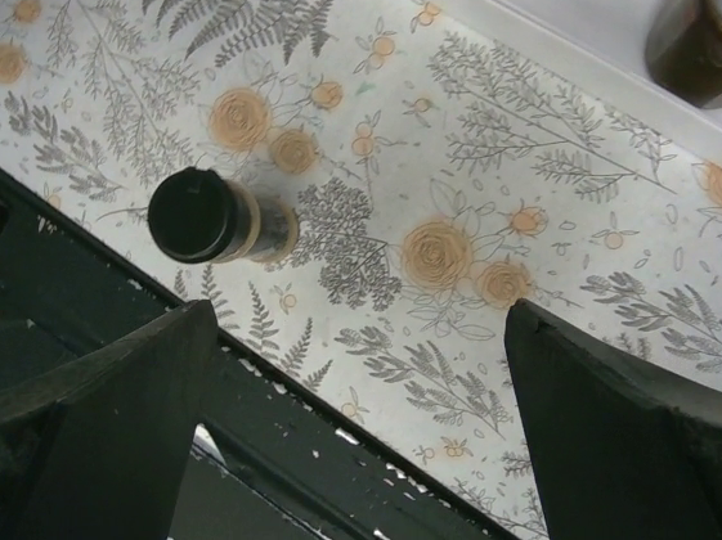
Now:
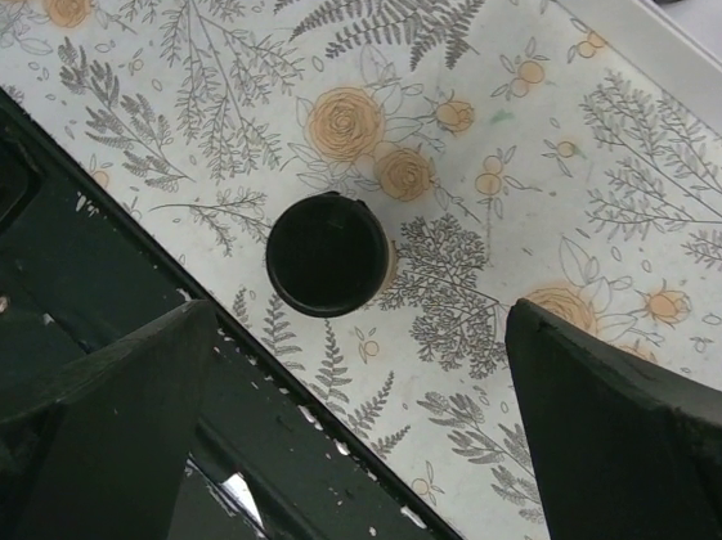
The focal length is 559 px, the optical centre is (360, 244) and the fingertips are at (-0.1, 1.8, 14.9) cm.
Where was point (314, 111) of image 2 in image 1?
[213, 113]
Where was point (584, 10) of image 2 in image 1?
out of view
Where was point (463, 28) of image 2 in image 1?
[322, 21]
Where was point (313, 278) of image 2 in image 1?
[185, 237]
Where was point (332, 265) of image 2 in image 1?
[196, 223]
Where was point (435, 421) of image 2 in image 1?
[351, 352]
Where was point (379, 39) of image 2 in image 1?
[255, 43]
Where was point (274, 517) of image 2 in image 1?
[234, 455]
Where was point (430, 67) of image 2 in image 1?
[300, 58]
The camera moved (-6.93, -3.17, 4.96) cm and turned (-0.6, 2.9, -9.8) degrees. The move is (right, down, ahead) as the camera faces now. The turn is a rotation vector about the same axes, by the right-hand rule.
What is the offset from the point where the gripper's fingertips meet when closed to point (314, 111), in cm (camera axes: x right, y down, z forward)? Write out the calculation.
Match in image 1: (213, 113)
Lens distortion: small
Without the rotation = (213, 113) rotated by (0.6, -2.9, 9.8) degrees = (208, 79)
Disparity in x = 208 - 314 = -106 px
Pixels from centre = 208 - 360 = -152 px
Depth = (focal length · move right - pixels from centre · move ahead) / disparity = (559 · (-6.93) - (-152) · 4.96) / (-106) = (-3873.87 - (-753.92)) / (-106) = -3119.95 / (-106) = 29.4 cm
Right of the camera = (x - centre x) · depth / focal length = (314 - 360) · 29.4 / 559 = -2.4 cm
Down from the camera = (y - centre y) · depth / focal length = (111 - 244) · 29.4 / 559 = -7.0 cm
Offset = (right, down, depth) - fingertips = (-2.4, -7.0, 29.4) - (-0.1, 1.8, 14.9) = (-2.3, -8.8, 14.5) cm
Between the fingers? no
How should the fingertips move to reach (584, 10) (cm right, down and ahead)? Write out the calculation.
Match in image 1: out of view, so can't triangulate
Depth ≈ 27.0 cm
Right of the camera ≈ 11.0 cm
Down from the camera ≈ -11.4 cm
Offset = (right, down, depth) - fingertips = (11.0, -11.4, 27.0) - (-0.1, 1.8, 14.9) = (11.1, -13.2, 12.1) cm
Between the fingers? no
